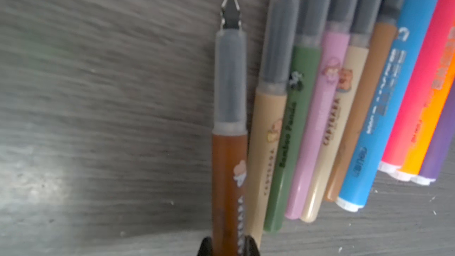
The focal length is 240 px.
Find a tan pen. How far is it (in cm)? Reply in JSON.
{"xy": [283, 8], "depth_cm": 8.0}
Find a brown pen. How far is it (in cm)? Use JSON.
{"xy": [231, 187], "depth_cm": 7.5}
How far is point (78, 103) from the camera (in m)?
0.073
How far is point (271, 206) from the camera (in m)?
0.104
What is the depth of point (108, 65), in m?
0.073
